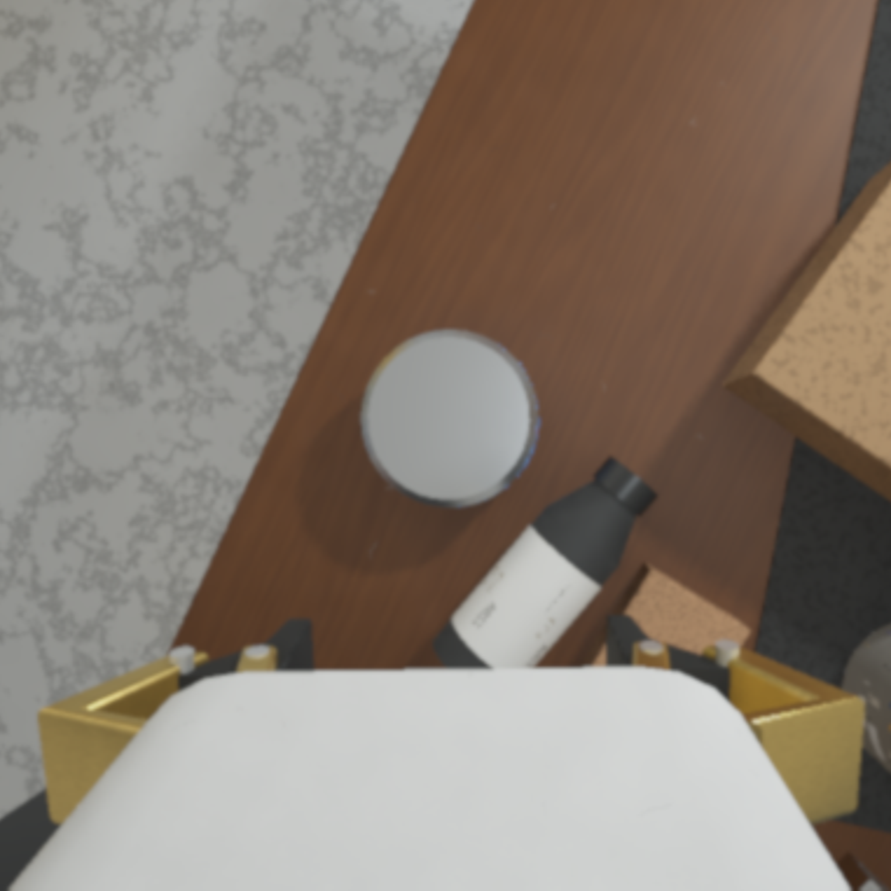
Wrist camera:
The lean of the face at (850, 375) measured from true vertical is 90 degrees.
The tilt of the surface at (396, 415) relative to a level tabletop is 0 degrees.
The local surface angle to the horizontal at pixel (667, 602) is 0 degrees.
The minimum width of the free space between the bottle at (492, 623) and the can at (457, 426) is 0.020 m.
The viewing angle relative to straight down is 8 degrees.
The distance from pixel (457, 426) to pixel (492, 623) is 0.092 m.
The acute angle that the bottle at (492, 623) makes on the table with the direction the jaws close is 49 degrees.
